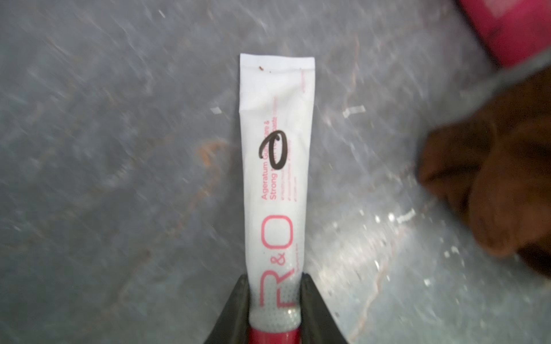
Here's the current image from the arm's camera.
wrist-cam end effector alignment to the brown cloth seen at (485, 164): 4.8 inches to the right, 1.7 inches up
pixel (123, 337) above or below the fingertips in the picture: below
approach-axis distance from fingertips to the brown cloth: 1.5 inches
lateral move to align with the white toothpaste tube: 0.1 inches to the right
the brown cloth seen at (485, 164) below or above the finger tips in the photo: above
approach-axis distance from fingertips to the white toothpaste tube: 2.9 inches
